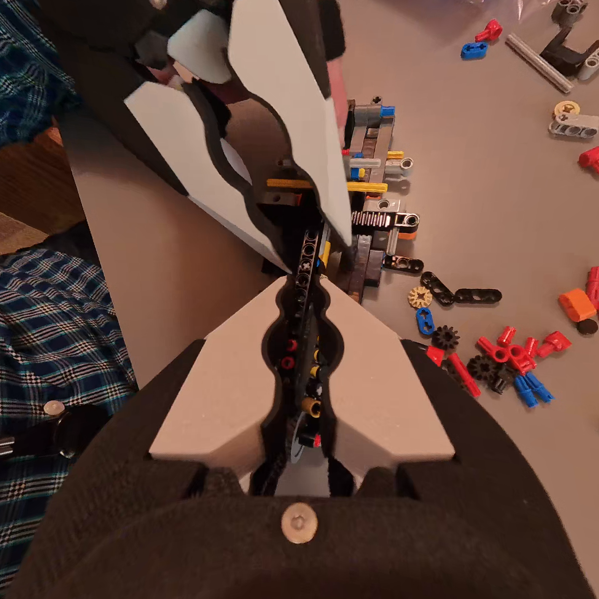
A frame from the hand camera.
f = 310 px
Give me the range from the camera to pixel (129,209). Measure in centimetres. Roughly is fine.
24
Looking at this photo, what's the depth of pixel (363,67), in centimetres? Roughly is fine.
23
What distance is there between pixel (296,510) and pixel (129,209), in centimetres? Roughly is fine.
25
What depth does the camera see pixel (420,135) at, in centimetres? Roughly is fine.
20
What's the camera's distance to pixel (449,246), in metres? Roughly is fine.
0.18
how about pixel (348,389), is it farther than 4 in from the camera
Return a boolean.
False
